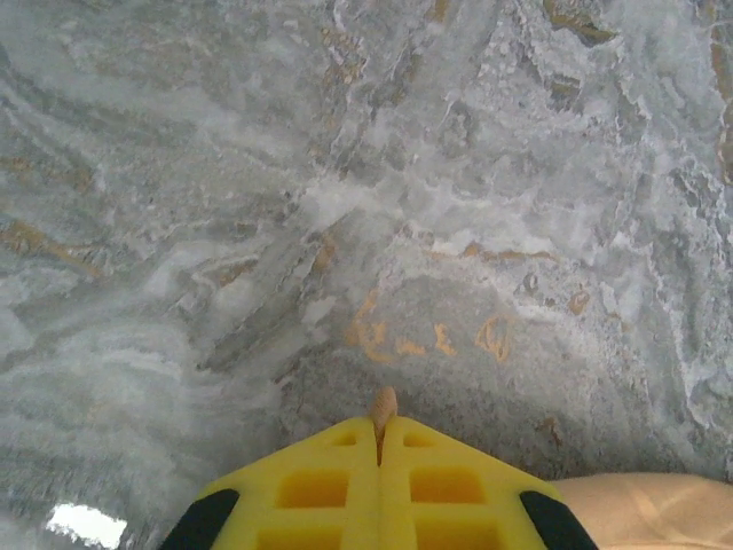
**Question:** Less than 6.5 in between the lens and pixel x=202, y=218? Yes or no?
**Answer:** yes

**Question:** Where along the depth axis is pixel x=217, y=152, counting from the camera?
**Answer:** 5.1 in

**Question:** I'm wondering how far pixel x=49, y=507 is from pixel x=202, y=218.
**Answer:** 3.7 in

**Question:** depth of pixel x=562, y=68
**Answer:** 5.9 in

